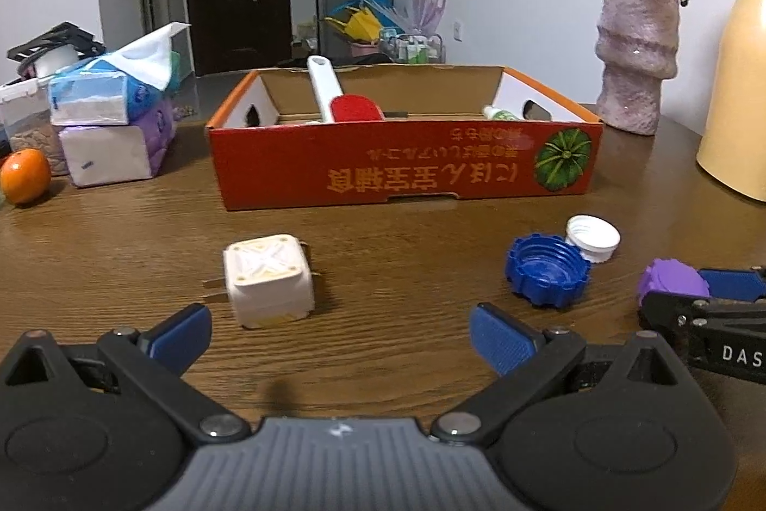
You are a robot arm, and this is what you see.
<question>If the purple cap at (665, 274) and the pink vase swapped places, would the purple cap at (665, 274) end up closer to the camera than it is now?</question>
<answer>no</answer>
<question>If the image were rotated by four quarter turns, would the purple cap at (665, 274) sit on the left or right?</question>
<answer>right</answer>
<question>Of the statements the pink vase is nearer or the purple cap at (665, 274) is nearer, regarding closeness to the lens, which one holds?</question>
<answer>the purple cap is nearer</answer>
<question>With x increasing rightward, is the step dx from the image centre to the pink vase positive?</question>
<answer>yes</answer>
